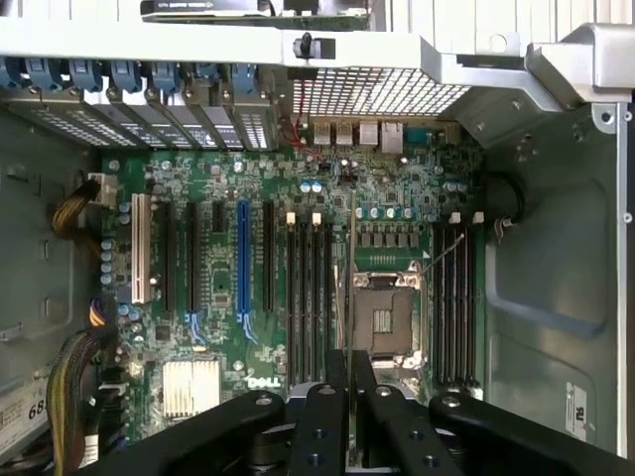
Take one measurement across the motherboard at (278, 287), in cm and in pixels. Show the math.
True size ≈ 31.4 cm
Edge pixels: (102, 298), (482, 276)
Size in the image = √((482 − 102)² + (298 − 276)²) = 381 px
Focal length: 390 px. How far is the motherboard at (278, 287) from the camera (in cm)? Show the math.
Depth = focal length × true size / size in the image = 390 × 31.4 / 381 = 32.1 cm
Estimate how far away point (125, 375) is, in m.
0.317
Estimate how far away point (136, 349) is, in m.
0.318
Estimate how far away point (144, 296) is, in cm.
30.5
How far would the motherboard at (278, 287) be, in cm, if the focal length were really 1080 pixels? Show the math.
Depth = focal length × true size / size in the image = 1080 × 31.4 / 381 = 89.0 cm
